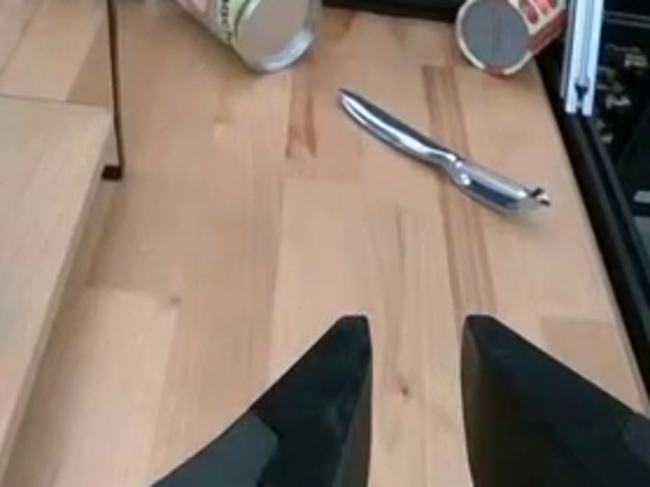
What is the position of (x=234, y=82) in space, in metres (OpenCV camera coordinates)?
(-0.062, -0.110, 0.514)

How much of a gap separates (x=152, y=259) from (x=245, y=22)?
0.18 meters

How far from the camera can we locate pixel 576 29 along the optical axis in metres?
0.54

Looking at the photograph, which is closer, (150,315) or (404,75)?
(150,315)

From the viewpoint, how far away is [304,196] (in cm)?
44.4

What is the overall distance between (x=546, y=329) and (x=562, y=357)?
0.02 metres

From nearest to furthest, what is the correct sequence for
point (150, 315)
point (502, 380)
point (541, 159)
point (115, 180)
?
point (502, 380)
point (150, 315)
point (115, 180)
point (541, 159)

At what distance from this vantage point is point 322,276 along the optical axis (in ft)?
1.32

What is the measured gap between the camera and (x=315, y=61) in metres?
0.55

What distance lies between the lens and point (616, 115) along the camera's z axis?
672mm

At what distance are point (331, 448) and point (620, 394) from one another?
1.133 feet

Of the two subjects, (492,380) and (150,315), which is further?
(150,315)

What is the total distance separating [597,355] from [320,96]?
0.25m

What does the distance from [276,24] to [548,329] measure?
0.27 meters

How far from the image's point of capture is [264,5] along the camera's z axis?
48.9 cm

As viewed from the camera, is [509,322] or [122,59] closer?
[509,322]

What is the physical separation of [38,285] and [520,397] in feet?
0.91

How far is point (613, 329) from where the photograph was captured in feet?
1.33

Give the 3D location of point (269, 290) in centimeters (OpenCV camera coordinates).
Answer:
(-2.9, 2.4, 39.2)

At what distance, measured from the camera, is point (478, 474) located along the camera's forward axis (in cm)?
9.5

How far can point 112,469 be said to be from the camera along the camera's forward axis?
0.32m

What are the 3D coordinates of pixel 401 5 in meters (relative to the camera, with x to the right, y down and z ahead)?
(0.063, -0.193, 0.605)

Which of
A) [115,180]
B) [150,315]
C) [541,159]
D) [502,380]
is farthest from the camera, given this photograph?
[541,159]
